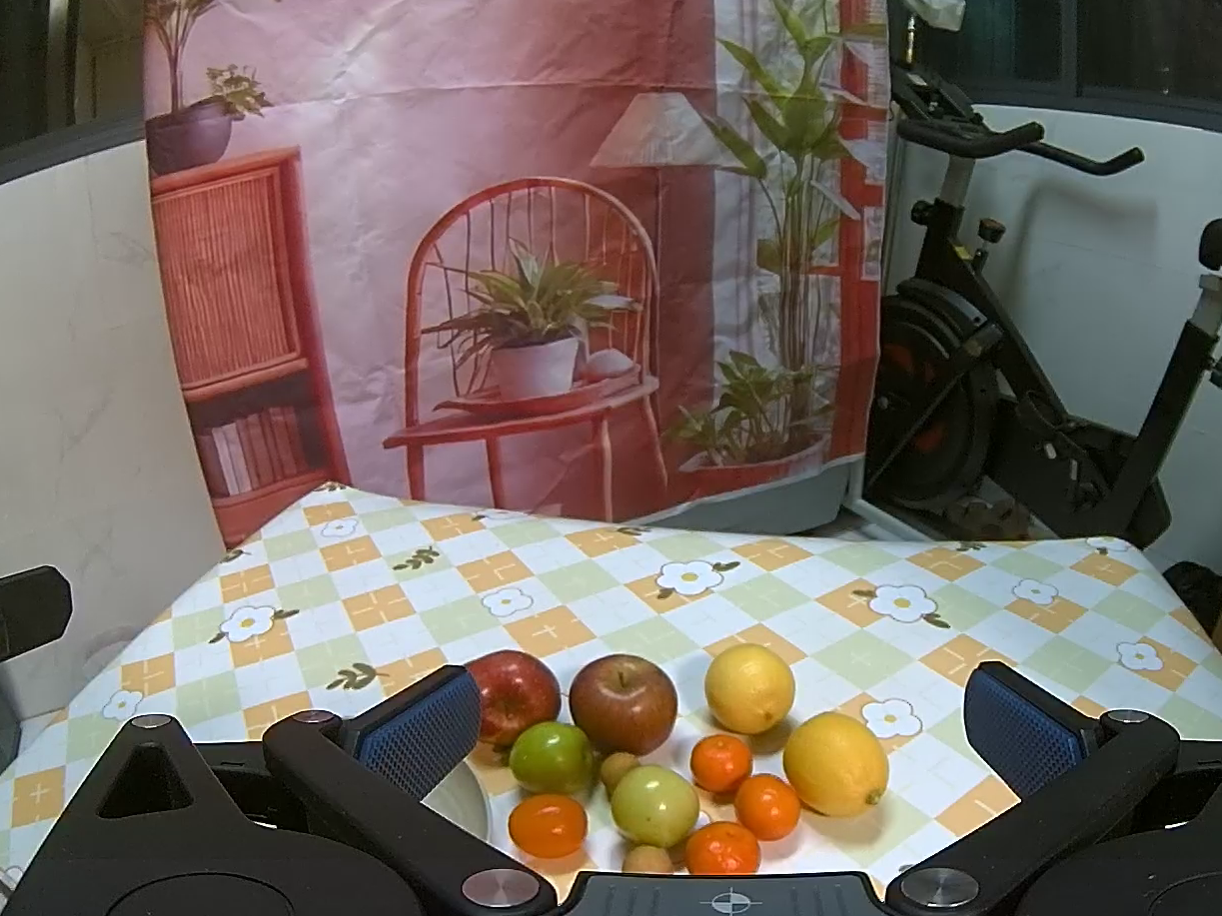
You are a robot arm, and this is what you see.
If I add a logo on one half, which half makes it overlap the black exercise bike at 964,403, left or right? Right.
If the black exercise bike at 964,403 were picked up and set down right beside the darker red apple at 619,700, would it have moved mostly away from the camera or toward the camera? Toward the camera.
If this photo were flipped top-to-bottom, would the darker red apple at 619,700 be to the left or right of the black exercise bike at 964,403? Left.
